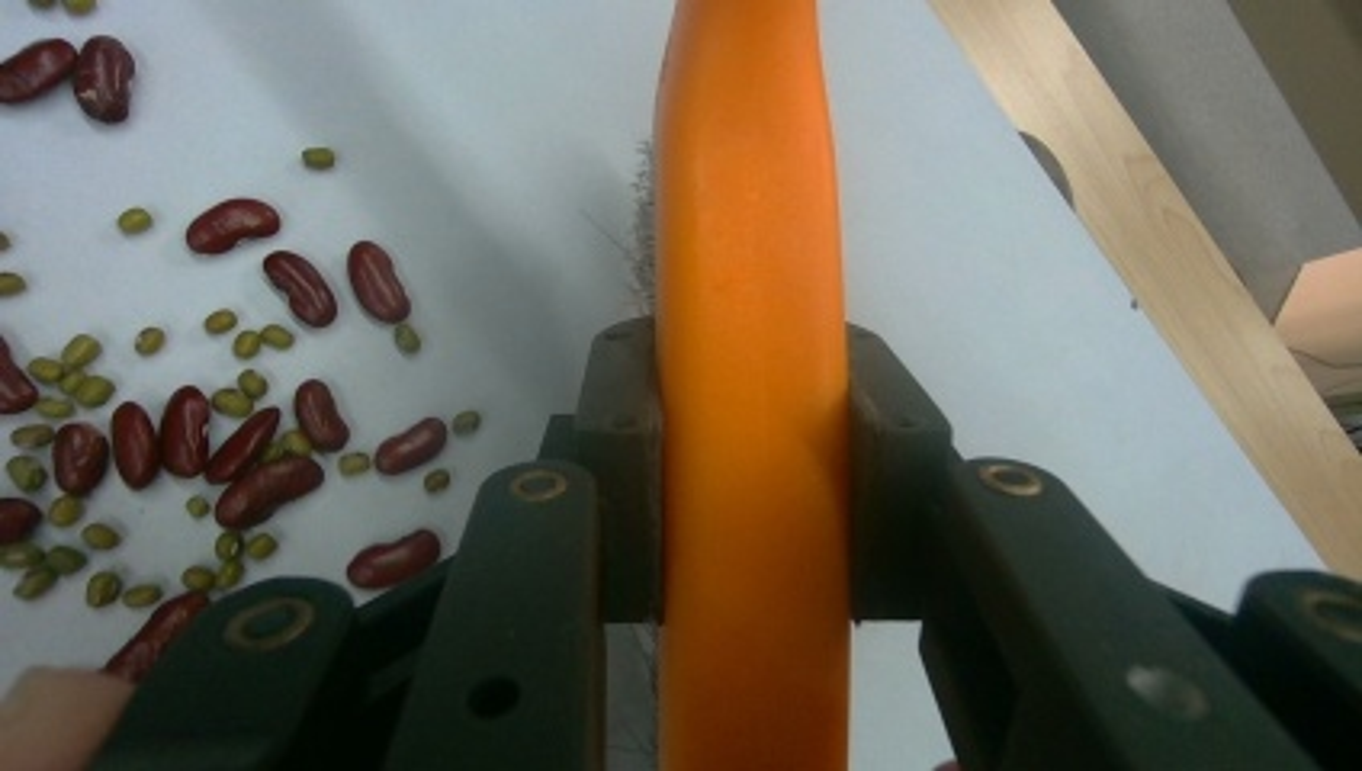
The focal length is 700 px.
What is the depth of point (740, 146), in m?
0.07
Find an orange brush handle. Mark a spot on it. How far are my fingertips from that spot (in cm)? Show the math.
Where the fingertips would meet: pixel (735, 425), depth ≈ 11.2 cm
Orange brush handle: pixel (750, 236), depth ≈ 7.1 cm
Forward = object depth − fingertip depth = 7.1 − 11.2 = -4.1 cm
Right of the fingertips ≈ -0.2 cm
Down from the fingertips ≈ -2.2 cm
Total distance = √(forward² + right² + down²) = √((-4.1)² + (-0.2)² + (-2.2)²) = 4.7 cm
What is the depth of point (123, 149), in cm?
12.6
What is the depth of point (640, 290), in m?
0.17
